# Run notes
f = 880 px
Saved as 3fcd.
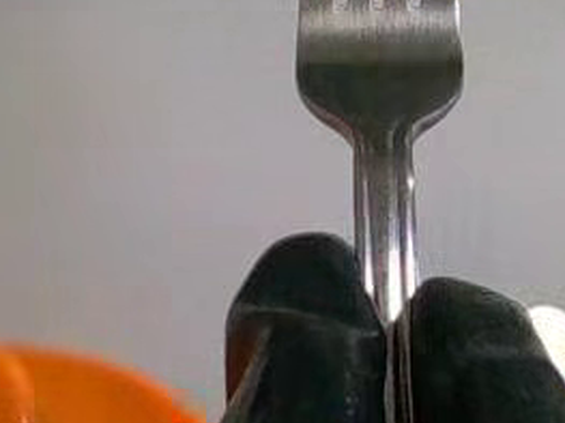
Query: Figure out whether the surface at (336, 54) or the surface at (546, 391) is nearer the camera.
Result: surface at (546, 391)
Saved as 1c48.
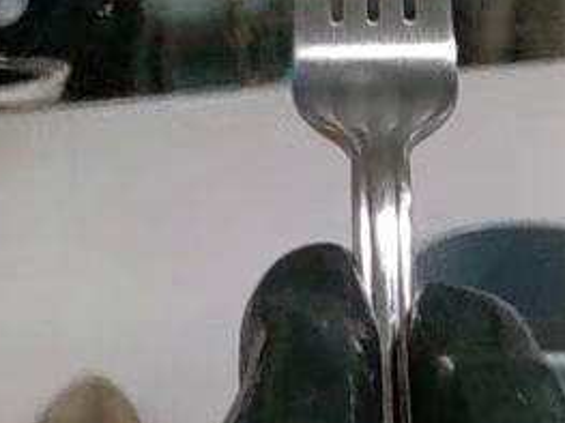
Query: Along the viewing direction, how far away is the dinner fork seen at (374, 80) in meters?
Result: 0.131
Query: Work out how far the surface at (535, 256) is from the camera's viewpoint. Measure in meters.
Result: 0.288
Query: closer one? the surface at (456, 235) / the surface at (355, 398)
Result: surface at (355, 398)
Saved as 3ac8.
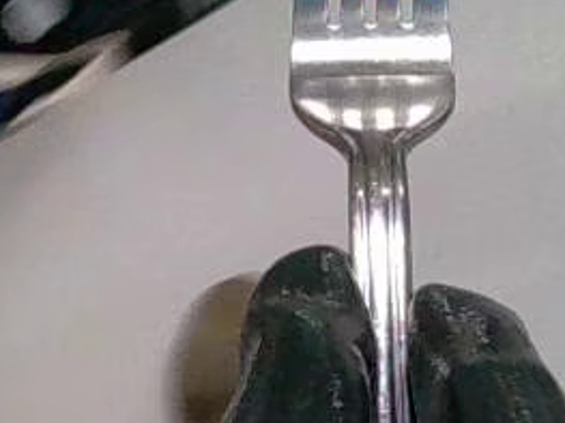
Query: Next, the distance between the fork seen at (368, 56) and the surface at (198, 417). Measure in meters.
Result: 0.117
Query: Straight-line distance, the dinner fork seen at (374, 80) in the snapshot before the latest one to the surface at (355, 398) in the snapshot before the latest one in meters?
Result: 0.070
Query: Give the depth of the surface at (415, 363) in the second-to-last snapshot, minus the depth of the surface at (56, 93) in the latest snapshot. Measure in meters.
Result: -0.698
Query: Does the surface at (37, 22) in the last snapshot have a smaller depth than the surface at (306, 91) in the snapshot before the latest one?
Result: no
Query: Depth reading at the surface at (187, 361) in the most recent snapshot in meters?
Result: 0.234
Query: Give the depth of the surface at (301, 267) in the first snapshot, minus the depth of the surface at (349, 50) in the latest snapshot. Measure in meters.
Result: -0.039
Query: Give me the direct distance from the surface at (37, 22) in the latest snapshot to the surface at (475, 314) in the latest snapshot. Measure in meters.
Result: 0.926
